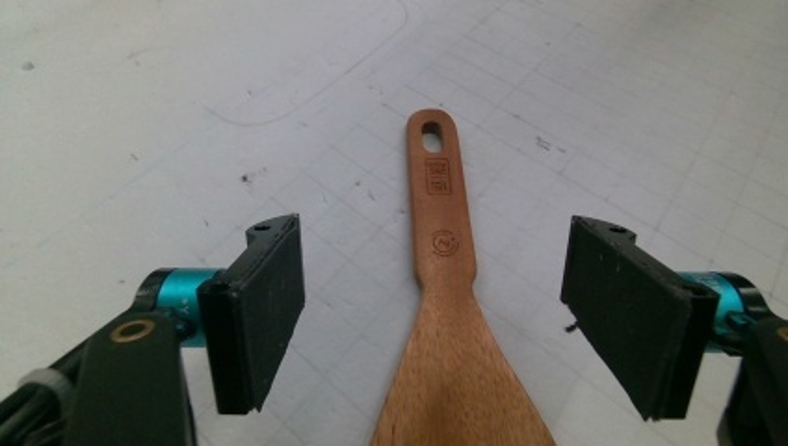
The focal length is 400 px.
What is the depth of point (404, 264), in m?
0.17
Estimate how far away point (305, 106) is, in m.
0.21
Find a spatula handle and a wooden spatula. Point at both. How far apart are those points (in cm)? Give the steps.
Spatula handle: pixel (445, 255), depth ≈ 16.0 cm
Wooden spatula: pixel (458, 402), depth ≈ 13.7 cm
Difference across the image ≈ 4.8 cm
Depth difference = 16.0 − 13.7 = 2.3 cm
Straight-line distance = √(difference across the image² + depth difference²) = √(4.8² + 2.3²) = 5.3 cm
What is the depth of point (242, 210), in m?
0.18
